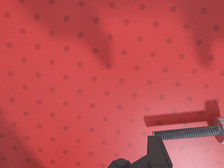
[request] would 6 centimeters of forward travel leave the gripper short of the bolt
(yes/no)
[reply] no
